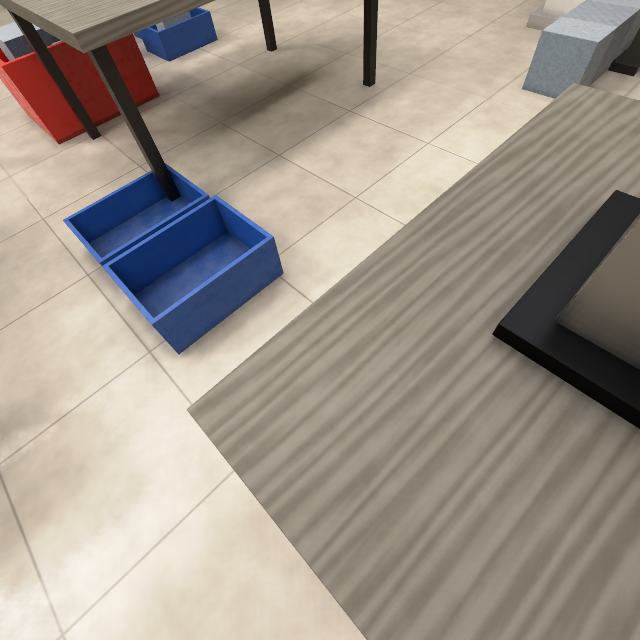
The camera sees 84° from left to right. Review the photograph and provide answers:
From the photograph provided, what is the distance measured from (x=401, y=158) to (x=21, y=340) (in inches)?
79.01

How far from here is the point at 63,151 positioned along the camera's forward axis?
2.316 metres

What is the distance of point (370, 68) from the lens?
2.317 metres

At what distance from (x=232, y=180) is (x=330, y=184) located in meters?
0.553

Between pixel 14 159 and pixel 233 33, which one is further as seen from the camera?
pixel 233 33

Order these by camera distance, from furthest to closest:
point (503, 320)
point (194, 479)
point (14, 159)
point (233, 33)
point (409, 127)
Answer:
point (233, 33)
point (14, 159)
point (409, 127)
point (194, 479)
point (503, 320)

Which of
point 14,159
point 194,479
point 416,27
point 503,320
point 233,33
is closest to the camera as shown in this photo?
point 503,320

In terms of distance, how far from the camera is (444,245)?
602 mm

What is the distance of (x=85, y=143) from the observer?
2.346m

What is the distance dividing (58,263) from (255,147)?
1.234m

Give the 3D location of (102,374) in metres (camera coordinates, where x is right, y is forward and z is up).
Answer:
(-0.838, 1.373, -0.210)

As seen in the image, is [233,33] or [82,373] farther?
[233,33]

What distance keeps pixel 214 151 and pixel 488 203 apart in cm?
195.1

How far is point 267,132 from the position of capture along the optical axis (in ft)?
7.267

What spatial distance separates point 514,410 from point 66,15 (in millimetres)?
1932

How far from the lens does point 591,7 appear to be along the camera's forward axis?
207.2 cm

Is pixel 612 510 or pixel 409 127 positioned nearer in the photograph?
pixel 612 510

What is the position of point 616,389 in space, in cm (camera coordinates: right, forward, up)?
(34.6, 41.6, -8.1)

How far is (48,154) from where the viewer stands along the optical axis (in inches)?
91.05

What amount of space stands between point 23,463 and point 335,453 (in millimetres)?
1327

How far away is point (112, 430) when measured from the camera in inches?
49.04

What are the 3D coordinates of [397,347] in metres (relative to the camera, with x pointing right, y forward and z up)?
(0.110, 0.505, -0.039)

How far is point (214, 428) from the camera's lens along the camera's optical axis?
465mm
